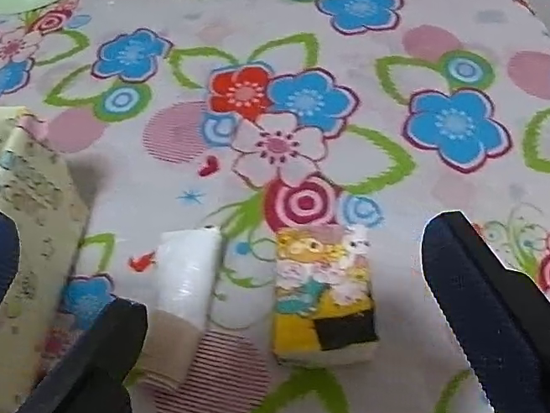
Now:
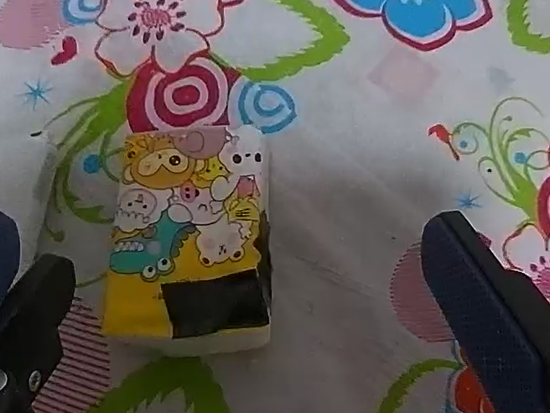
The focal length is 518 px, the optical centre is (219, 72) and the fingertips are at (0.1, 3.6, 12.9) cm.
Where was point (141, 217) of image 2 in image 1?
[295, 280]
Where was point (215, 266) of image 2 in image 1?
[344, 308]
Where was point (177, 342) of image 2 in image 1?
[323, 354]
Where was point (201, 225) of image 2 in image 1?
[334, 284]
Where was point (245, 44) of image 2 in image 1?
[344, 168]
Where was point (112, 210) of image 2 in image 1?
[268, 277]
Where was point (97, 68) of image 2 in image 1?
[237, 181]
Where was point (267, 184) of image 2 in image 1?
[371, 260]
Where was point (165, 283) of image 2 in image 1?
[314, 319]
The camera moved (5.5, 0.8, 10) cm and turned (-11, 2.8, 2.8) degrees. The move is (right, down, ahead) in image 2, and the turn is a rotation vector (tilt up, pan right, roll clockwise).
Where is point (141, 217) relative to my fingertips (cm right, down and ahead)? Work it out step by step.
Match in image 1: (295, 280)
Lens distortion: too large to triangulate
Depth by eye ≈ 15.9 cm
Right of the camera ≈ -2.5 cm
Down from the camera ≈ 4.6 cm
From the fingertips = (right, down, depth) - fingertips = (-2.5, 4.6, 15.9) - (0.1, 3.6, 12.9) = (-2.6, 1.0, 3.0) cm
Between the fingers? no
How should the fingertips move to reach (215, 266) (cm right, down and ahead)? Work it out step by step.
Match in image 1: (344, 308)
Lens distortion: too large to triangulate
Depth by eye ≈ 14.7 cm
Right of the camera ≈ -0.1 cm
Down from the camera ≈ 5.8 cm
From the fingertips = (right, down, depth) - fingertips = (-0.1, 5.8, 14.7) - (0.1, 3.6, 12.9) = (-0.2, 2.2, 1.8) cm
Between the fingers? no
